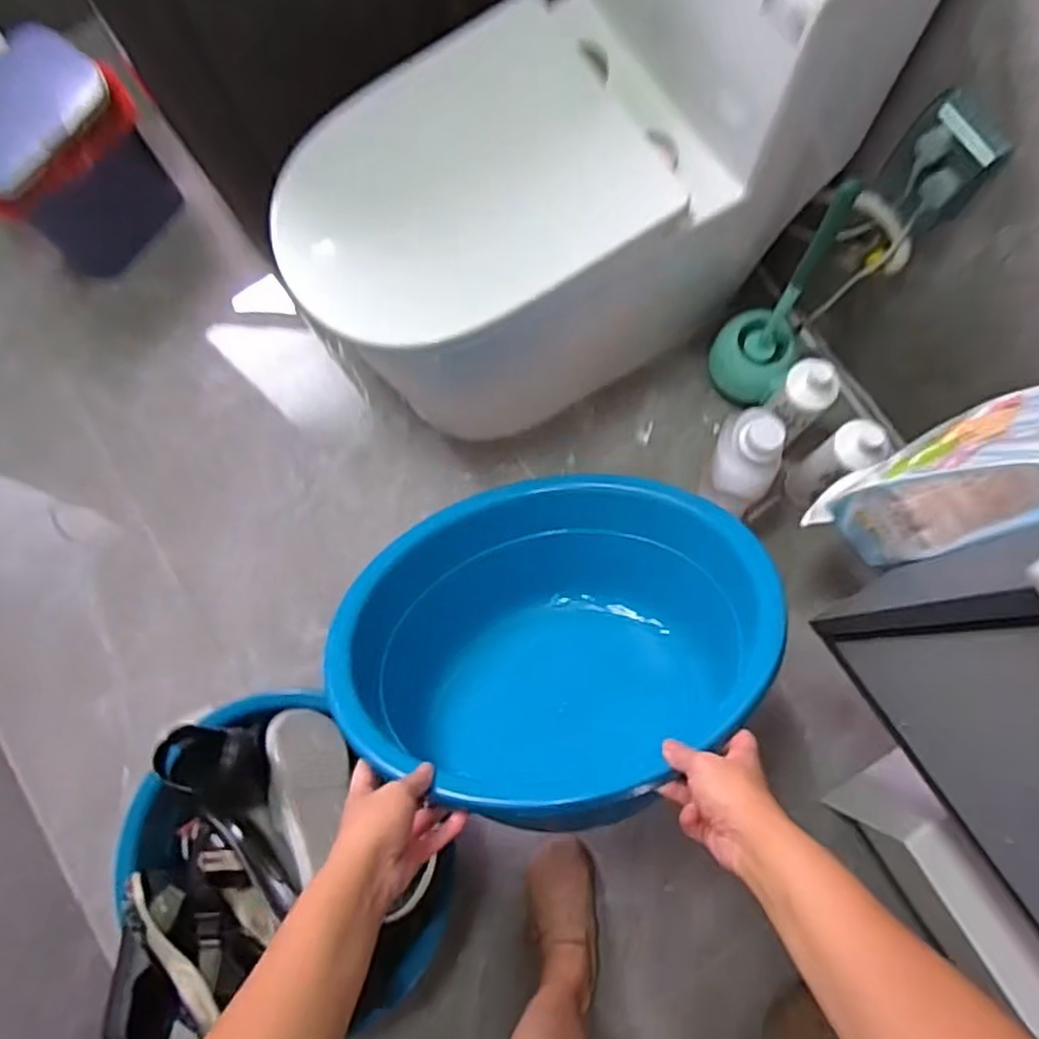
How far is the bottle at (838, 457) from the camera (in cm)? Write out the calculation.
Endpoints: (783, 490), (885, 429)
Actual size: about 17.6 cm
Apparent size = sqrt((885 - 783)^2 + (490 - 429)^2) = 119 px
Focal length: about 720 px
Distance = focal length * actual size / apparent size = 720 * 17.6 / 119 = 106.5 cm
